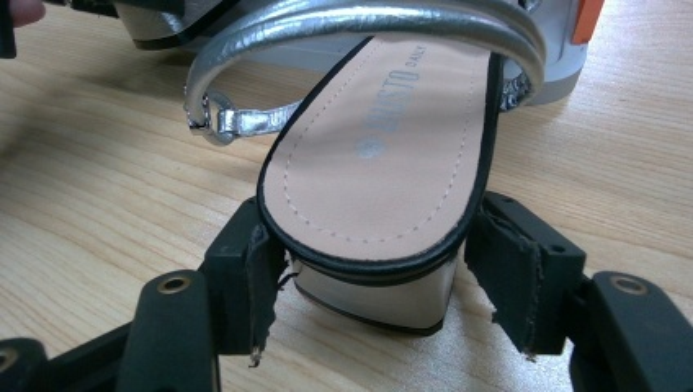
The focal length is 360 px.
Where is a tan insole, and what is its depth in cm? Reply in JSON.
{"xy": [371, 172], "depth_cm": 7.3}
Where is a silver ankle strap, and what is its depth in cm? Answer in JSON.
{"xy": [487, 23], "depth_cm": 6.0}
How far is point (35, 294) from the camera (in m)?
0.137
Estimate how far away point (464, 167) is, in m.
0.070
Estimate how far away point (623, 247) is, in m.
0.115
